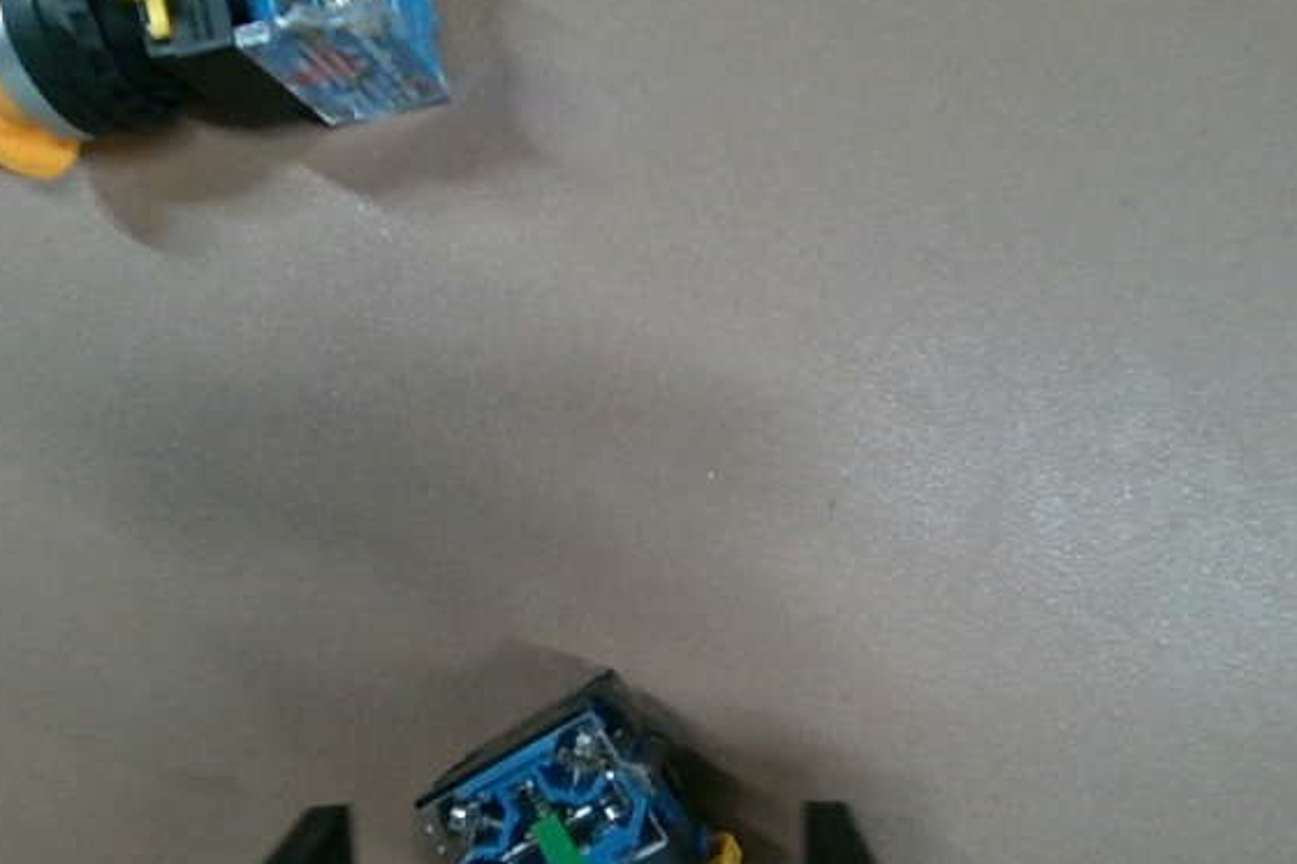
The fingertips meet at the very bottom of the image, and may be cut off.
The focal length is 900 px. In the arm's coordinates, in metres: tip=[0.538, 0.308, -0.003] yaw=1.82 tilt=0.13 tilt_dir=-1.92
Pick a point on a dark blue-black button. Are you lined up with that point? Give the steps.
Dark blue-black button: at (575, 862)
Spot straight below the gripper: (578, 832)
Error right in the image ≈ 0.004 m
Error up in the image ≈ 0.006 m, ignoring height (the point only appears below the landing spot because of the viewpoint)
Image right, in the arm's axes = (cos(yaw), sin(yaw)) = (cos(1.82), sin(1.82)) = (-0.247, 0.969)
Image up, in the arm's axes = (-sin(yaw), cos(yaw)) = (-0.969, -0.247)
Move = error right × image right + error up × image up = 0.004 × (-0.247, 0.969) + 0.006 × (-0.969, -0.247) = (-0.007, 0.002) m
Goal = tip + move = (0.538, 0.308) + (-0.007, 0.002) = (0.531, 0.310) m
Distance to move = √((-0.007)² + 0.002²) = 0.007 m
Lined up (within 0.02 m)? 0.007 < 0.02, so yes
